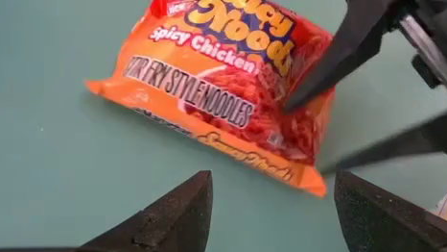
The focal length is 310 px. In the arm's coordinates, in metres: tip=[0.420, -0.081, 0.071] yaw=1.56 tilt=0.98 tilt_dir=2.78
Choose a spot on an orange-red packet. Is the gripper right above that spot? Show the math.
Orange-red packet: at (297, 88)
Going straight down, the gripper lands at: (206, 227)
Gap right in the picture ≈ 0.032 m
Gap up in the picture ≈ 0.070 m
Picture right, in the arm's axes = (cos(yaw), sin(yaw)) = (cos(1.56), sin(1.56)) = (0.011, 1.000)
Picture up, in the arm's axes = (-sin(yaw), cos(yaw)) = (-1.000, 0.011)
Move = gap right × picture right + gap up × picture up = 0.032 × (0.011, 1.000) + 0.070 × (-1.000, 0.011) = (-0.070, 0.033) m
New position = tip + move = (0.420, -0.081) + (-0.070, 0.033) = (0.350, -0.048) m
Length of the move = √((-0.070)² + 0.033²) = 0.077 m
Lined up (within 0.02 m)? 0.077 ≥ 0.02, so no
